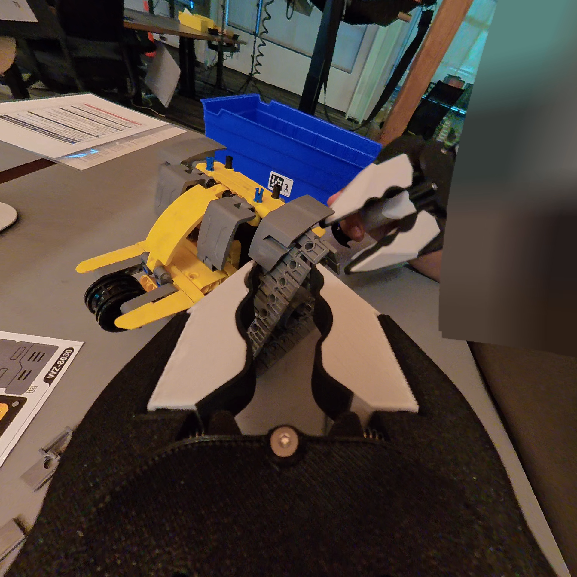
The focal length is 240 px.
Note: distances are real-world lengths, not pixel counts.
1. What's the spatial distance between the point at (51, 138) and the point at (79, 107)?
My estimate is 169 mm.
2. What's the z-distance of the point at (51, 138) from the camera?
It's roughly 363 mm from the lens.
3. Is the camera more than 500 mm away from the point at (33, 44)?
yes
